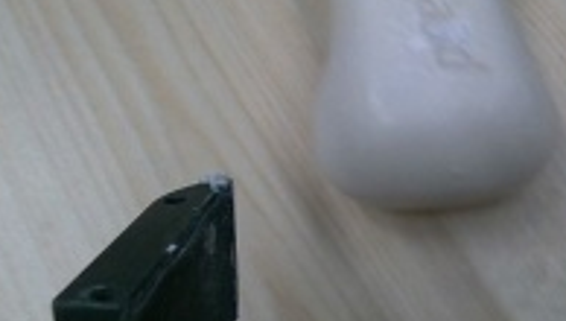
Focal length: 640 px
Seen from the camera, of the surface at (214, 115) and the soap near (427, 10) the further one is the surface at (214, 115).
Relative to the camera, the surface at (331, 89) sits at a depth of 13.1 cm.
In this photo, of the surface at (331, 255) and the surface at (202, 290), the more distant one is the surface at (331, 255).
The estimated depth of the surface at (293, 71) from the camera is 16.0 cm.
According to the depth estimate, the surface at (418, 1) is 13.0 cm from the camera.
